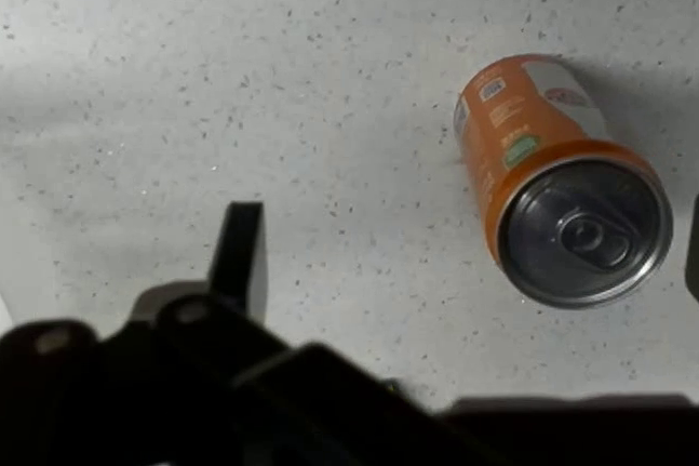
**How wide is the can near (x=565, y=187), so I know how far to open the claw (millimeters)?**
48 millimeters

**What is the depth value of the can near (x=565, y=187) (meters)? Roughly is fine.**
0.24 meters

